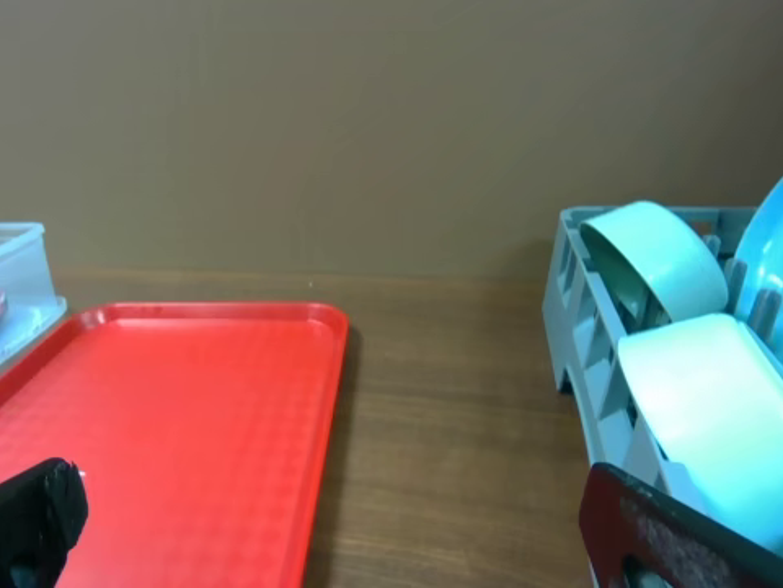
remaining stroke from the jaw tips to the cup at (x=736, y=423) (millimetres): 95
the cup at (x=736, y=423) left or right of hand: right
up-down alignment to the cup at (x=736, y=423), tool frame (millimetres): 61 down
